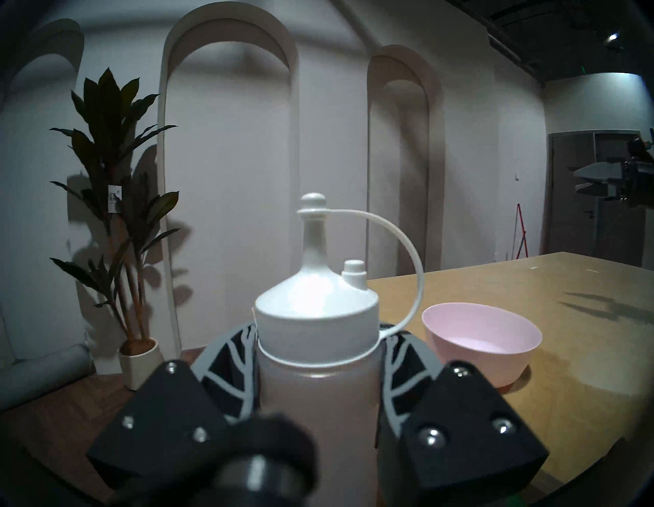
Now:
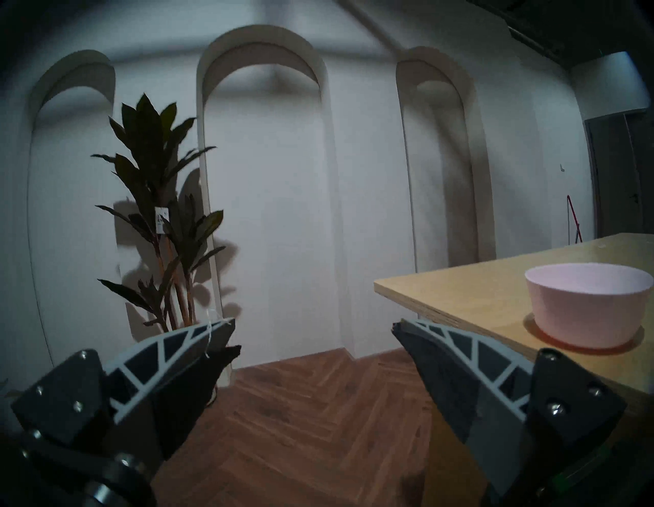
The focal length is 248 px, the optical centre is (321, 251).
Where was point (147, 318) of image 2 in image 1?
[98, 299]
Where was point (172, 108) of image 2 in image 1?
[134, 84]
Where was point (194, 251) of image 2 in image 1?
[146, 232]
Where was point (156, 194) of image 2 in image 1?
[110, 170]
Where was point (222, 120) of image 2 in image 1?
[186, 96]
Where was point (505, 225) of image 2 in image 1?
[453, 227]
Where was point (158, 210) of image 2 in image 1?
[110, 188]
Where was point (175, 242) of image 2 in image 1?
[127, 221]
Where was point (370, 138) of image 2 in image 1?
[334, 132]
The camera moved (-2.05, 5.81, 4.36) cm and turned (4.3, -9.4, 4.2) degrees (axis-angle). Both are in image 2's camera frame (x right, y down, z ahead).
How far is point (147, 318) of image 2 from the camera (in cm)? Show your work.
Match in image 1: (98, 299)
Lens distortion: too large to triangulate
Depth by eye: about 127.2 cm
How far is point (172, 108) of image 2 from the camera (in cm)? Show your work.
Match in image 1: (134, 84)
Lens distortion: too large to triangulate
Depth by eye: about 98.2 cm
